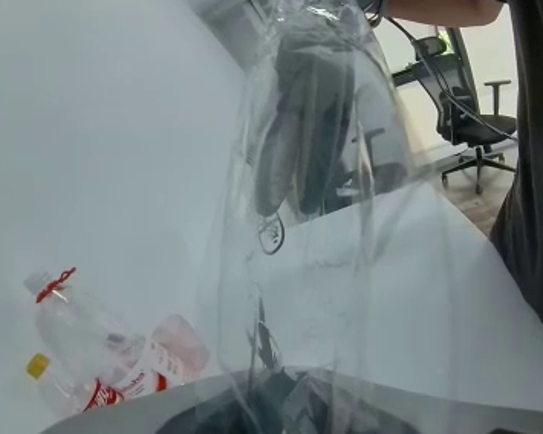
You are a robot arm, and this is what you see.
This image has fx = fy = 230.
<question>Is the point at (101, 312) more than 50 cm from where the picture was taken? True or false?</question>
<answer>False</answer>
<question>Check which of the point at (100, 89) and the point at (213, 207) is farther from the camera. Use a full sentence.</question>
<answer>From the camera's viewpoint, the farther of the point at (100, 89) and the point at (213, 207) is the point at (213, 207).</answer>
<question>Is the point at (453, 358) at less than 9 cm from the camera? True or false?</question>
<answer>False</answer>
